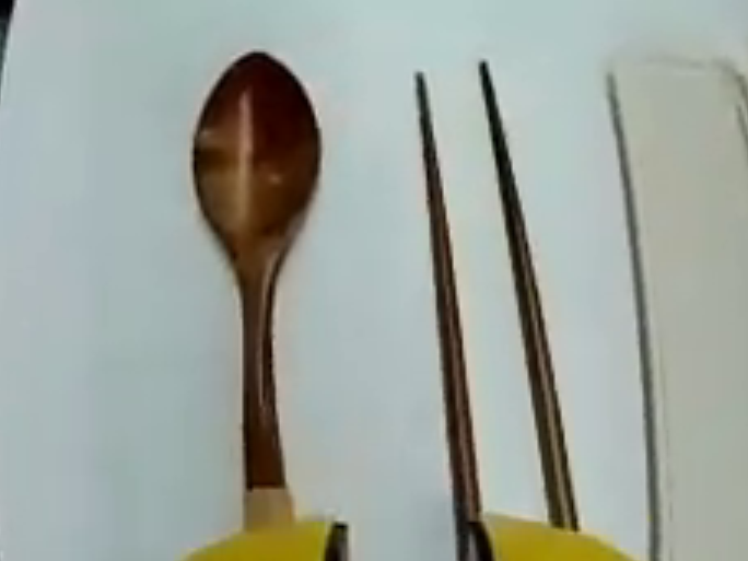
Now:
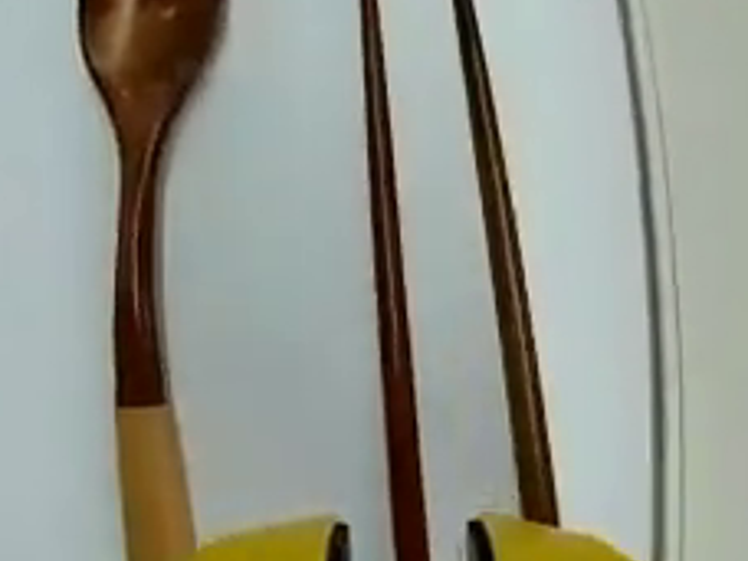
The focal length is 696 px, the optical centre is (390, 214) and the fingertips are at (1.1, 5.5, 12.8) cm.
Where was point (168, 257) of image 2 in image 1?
[280, 373]
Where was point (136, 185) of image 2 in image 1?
[257, 321]
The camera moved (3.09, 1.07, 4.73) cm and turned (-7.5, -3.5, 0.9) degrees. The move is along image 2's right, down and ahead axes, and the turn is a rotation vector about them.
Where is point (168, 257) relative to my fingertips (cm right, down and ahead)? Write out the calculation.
Match in image 1: (280, 373)
Lens distortion: small
Corrected for the turn = (280, 373) rotated by (7.5, 3.5, -0.9) degrees = (327, 280)
Parallax in x = 327 − 168 = 159 px
Pixels from centre = 327 − 390 = -63 px
Depth = (focal length × move right − pixels from centre × move ahead) / parallax = (696 × 3.09 − (-63) × 4.73) / 159 = (2150.64 − (-297.99)) / 159 = 2448.63 / 159 = 15.4 cm
Right of the camera ≈ -5.1 cm
Down from the camera ≈ 1.0 cm
From the fingertips = (right, down, depth) − fingertips = (-5.1, 1.0, 15.4) − (1.1, 5.5, 12.8) = (-6.2, -4.5, 2.6) cm
Would closing now pinch that exact spot? no
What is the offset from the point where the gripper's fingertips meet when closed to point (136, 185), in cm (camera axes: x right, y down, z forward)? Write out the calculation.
Match in image 1: (257, 321)
Lens distortion: small
Corrected for the turn = (257, 321) rotated by (7.5, 3.5, -0.9) degrees = (303, 230)
Parallax in x = 303 − 136 = 167 px
Pixels from centre = 303 − 390 = -87 px
Depth = (focal length × move right − pixels from centre × move ahead) / parallax = (696 × 3.09 − (-87) × 4.73) / 167 = (2150.64 − (-411.51)) / 167 = 2562.15 / 167 = 15.3 cm
Right of the camera ≈ -5.9 cm
Down from the camera ≈ -0.7 cm
From the fingertips = (right, down, depth) − fingertips = (-5.9, -0.7, 15.3) − (1.1, 5.5, 12.8) = (-7.0, -6.2, 2.5) cm
Would closing now pinch that exact spot? no
